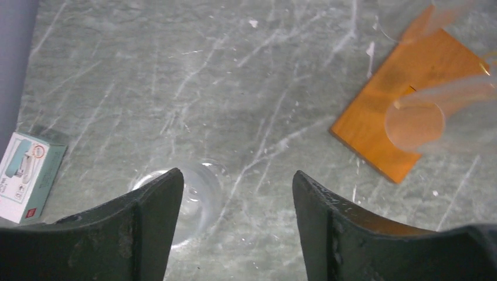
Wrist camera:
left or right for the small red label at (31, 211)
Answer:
In this image, the small red label at (31, 211) sits on the gripper's left.
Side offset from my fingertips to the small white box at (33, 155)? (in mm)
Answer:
Compared with the fingertips, the small white box at (33, 155) sits off to the side by 280 millimeters left.
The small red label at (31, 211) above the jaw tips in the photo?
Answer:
No.
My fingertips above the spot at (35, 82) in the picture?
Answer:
No.
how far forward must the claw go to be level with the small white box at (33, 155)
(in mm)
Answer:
For the fingertips to be even with the small white box at (33, 155), the arm must advance 113 millimeters.
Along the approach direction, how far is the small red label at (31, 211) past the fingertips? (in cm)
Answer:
Along the gripper's pointing direction, the small red label at (31, 211) lies ahead of the fingertips by 5.9 centimeters.
